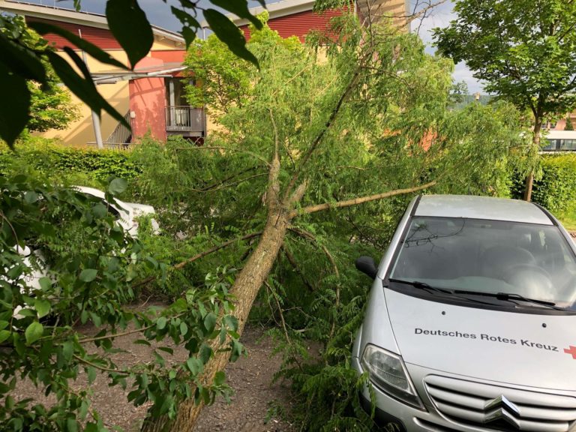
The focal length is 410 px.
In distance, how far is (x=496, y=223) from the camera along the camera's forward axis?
383cm

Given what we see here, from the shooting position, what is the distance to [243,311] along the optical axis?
11.0 feet

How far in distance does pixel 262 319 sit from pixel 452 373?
106 inches

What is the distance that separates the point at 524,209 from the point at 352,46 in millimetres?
2372

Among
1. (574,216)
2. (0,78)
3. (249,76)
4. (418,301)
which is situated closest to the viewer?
(0,78)

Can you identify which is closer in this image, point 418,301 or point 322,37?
point 418,301

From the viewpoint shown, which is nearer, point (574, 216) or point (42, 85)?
point (42, 85)

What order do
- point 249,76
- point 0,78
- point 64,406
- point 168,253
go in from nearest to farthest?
point 0,78 < point 64,406 < point 168,253 < point 249,76

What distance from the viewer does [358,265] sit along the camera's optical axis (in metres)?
3.64

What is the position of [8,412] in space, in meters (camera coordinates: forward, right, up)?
(1.58, -1.07, -0.75)

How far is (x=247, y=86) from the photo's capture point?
6121mm

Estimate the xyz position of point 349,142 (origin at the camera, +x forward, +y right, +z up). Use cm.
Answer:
(475, 71, 84)

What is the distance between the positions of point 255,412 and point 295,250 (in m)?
1.85

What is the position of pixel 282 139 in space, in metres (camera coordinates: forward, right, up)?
(5.07, -0.07, 0.93)

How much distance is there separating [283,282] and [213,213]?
150cm

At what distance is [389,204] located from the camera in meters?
5.54

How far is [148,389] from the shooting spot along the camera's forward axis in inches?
65.6

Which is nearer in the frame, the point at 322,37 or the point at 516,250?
the point at 516,250

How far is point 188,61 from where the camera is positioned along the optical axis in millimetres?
17141

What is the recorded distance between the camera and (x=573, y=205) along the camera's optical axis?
1410 centimetres

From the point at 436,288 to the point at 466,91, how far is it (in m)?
3.63

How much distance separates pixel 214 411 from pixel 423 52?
3883 mm

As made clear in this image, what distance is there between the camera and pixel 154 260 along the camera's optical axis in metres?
1.68
